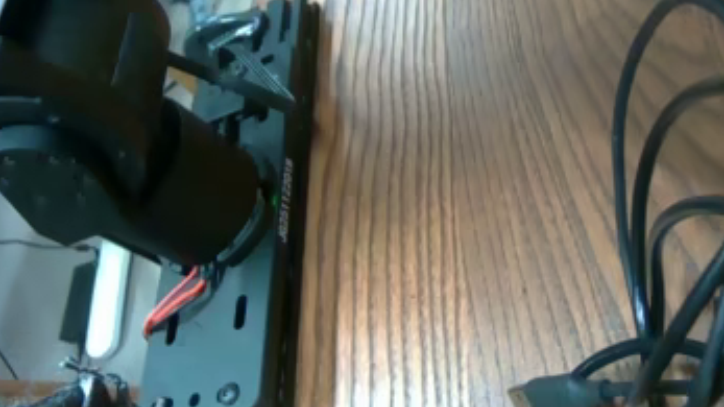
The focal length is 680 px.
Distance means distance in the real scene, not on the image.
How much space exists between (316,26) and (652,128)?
226 mm

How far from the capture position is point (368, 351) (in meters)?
0.301

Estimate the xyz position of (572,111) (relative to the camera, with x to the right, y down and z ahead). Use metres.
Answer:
(0.095, -0.041, 0.294)

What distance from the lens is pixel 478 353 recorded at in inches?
10.68

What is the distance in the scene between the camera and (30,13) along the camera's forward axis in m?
0.226

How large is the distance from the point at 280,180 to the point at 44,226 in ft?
0.343

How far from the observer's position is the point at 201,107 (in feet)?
1.259

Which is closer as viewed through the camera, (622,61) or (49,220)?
(49,220)

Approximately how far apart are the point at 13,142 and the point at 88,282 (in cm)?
169.3

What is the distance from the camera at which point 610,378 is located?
237 millimetres

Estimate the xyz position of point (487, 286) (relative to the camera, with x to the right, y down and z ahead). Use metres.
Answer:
(0.053, 0.035, 0.281)

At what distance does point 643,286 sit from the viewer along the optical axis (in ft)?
0.787

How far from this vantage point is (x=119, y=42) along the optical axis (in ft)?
0.793

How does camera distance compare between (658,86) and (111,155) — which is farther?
(658,86)

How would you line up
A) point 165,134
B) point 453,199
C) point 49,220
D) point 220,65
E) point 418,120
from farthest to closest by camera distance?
point 220,65, point 418,120, point 453,199, point 165,134, point 49,220

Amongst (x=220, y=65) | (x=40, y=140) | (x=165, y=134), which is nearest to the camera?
(x=40, y=140)

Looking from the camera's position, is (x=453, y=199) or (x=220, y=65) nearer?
(x=453, y=199)

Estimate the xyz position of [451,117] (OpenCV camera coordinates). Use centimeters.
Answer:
(4.5, -4.2, 33.2)

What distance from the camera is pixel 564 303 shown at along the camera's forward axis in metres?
0.259

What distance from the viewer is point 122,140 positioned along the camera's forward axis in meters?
0.242

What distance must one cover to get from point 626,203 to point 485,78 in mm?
104

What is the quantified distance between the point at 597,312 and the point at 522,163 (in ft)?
0.254

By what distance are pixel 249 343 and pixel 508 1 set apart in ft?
0.694
